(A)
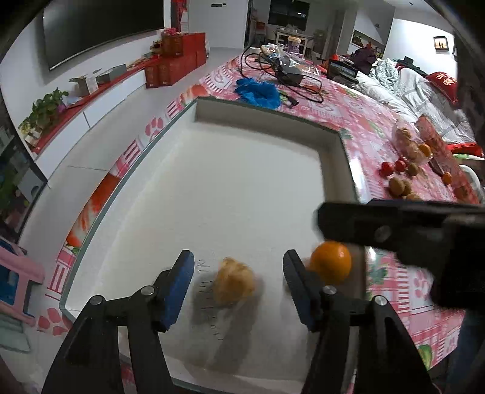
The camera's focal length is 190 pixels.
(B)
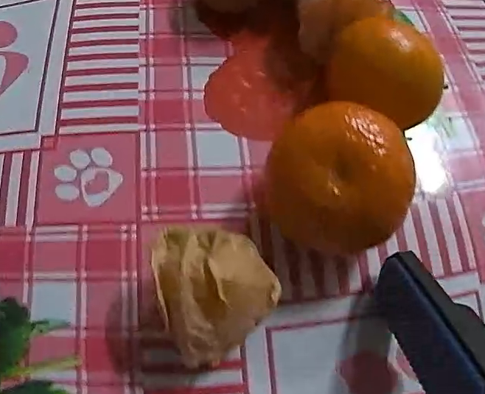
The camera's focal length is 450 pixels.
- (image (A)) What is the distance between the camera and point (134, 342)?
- About 4.5 centimetres.
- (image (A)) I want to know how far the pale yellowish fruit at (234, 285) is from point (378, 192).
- About 23.1 centimetres.
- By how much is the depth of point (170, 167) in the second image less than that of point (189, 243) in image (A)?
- 2.1 centimetres.
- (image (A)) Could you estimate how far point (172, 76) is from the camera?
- About 158.9 centimetres.
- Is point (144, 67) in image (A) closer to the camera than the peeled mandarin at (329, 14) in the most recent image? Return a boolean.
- False
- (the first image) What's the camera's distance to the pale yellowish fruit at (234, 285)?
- About 10.6 centimetres.
